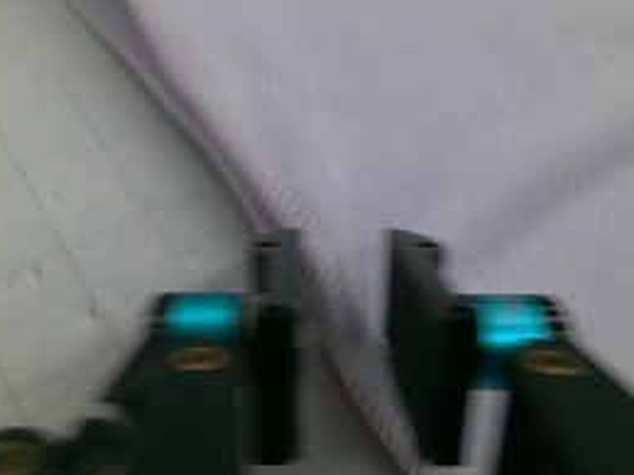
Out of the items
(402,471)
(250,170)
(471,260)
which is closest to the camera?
(402,471)

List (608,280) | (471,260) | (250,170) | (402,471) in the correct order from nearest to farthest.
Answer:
(402,471) → (250,170) → (471,260) → (608,280)

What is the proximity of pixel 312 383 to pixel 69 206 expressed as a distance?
0.218ft

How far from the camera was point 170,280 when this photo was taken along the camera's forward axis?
11.3 centimetres

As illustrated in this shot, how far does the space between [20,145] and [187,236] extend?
0.144 ft

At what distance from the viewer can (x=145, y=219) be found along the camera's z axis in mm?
119

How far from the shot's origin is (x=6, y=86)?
126 millimetres

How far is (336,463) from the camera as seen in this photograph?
103mm

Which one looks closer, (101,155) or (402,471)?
(402,471)

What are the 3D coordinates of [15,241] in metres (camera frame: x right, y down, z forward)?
(-0.062, 0.001, 0.107)

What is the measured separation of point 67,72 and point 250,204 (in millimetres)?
66

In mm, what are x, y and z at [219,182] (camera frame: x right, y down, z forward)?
(-21, -12, 115)

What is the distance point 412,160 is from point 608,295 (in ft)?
0.217

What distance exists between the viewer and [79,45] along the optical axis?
0.141m

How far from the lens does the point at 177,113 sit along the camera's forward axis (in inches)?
4.89

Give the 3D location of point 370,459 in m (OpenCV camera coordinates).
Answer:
(0.010, 0.041, 0.097)

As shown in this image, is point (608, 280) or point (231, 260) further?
point (608, 280)

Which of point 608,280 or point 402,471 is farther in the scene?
point 608,280

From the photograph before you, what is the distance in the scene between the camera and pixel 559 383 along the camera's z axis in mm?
68

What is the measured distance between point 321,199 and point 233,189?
21 mm

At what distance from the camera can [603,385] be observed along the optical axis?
6.7 centimetres

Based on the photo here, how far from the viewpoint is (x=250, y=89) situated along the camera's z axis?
0.140 meters

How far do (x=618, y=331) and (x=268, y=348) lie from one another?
110mm
